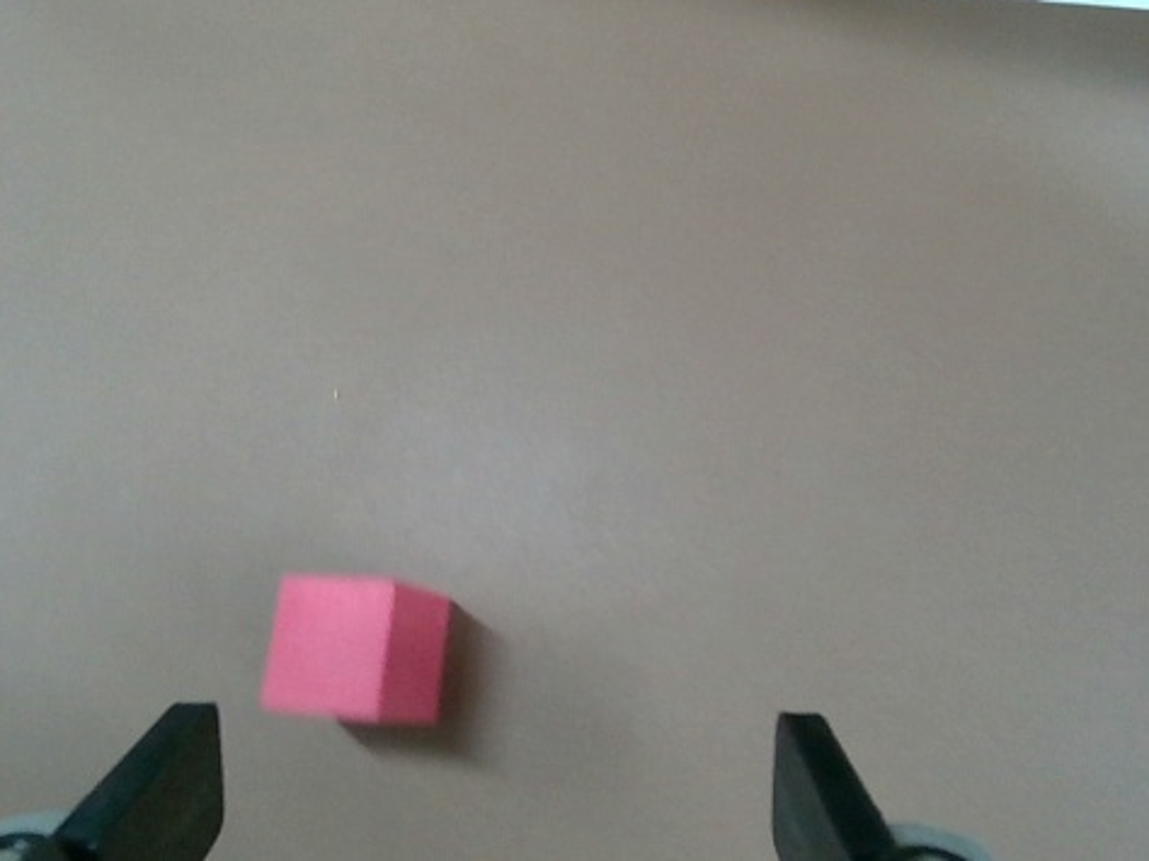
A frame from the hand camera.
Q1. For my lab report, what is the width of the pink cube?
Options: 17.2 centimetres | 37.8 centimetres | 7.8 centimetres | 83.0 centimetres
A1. 7.8 centimetres

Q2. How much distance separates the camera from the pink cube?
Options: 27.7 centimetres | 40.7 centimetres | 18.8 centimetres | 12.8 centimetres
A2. 40.7 centimetres

